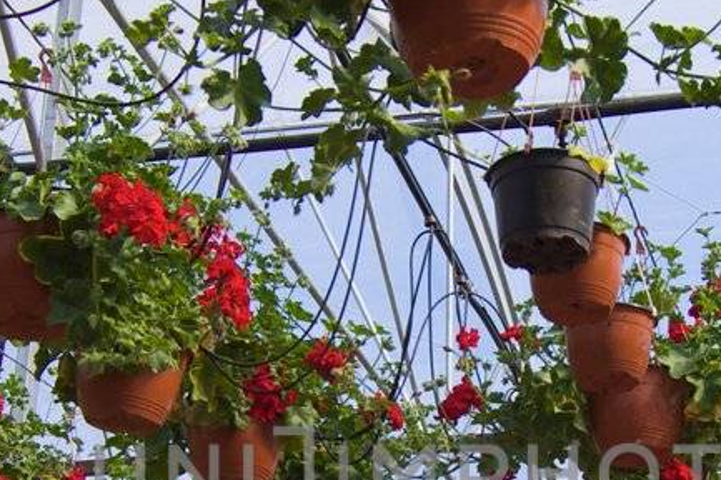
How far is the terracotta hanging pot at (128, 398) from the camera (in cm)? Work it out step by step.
Edges: (74, 399), (181, 396)
Real span ~ 31.8 cm
Apparent span = sqrt((181 - 74)**2 + (399 - 396)**2) = 107 px
Focal length ~ 1750 px
Depth = focal length * real span / apparent span = 1750 * 31.8 / 107 = 520.1 cm
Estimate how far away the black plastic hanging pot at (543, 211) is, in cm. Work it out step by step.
Edges: (540, 146), (540, 274)
Real span ~ 33.1 cm
Apparent span = 274 - 146 = 128 px
Depth = focal length * real span / apparent span = 1750 * 33.1 / 128 = 452.5 cm
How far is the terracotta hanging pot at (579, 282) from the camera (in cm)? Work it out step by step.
Edges: (538, 308), (626, 240)
Real span ~ 33.1 cm
Apparent span = sqrt((626 - 538)**2 + (308 - 240)**2) = 111 px
Depth = focal length * real span / apparent span = 1750 * 33.1 / 111 = 521.8 cm
